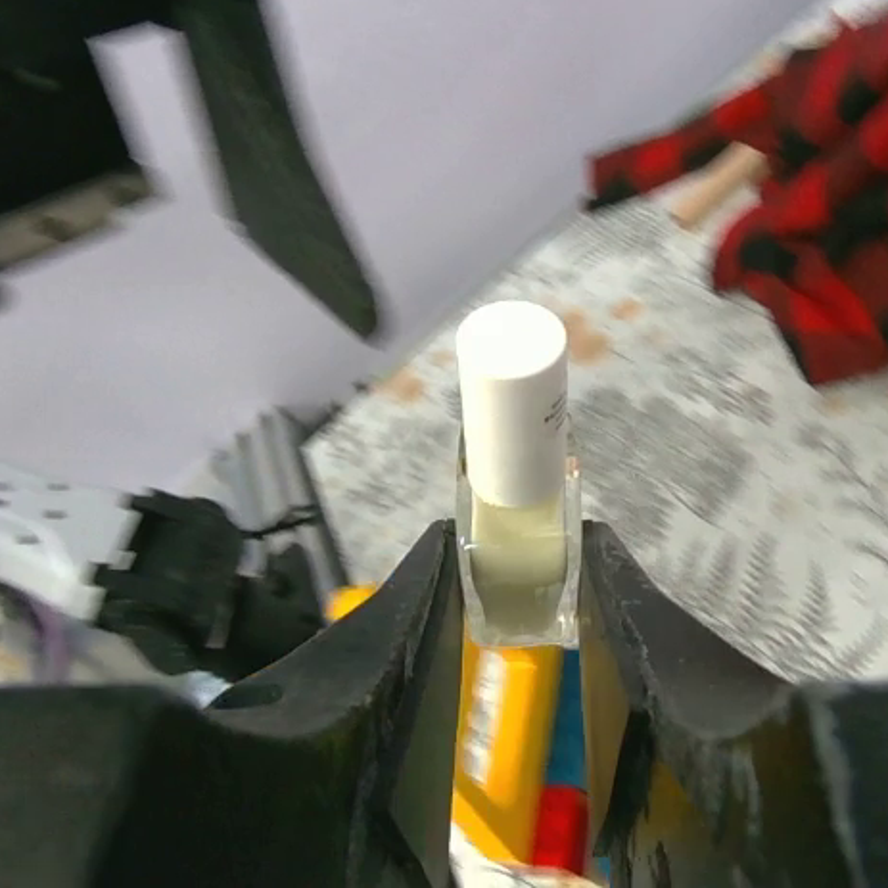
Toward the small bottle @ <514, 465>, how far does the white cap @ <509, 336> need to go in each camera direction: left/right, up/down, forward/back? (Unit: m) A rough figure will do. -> Right: 0.00 m; down: 0.02 m; forward: 0.01 m.
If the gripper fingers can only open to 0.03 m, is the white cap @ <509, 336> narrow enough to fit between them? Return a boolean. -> True
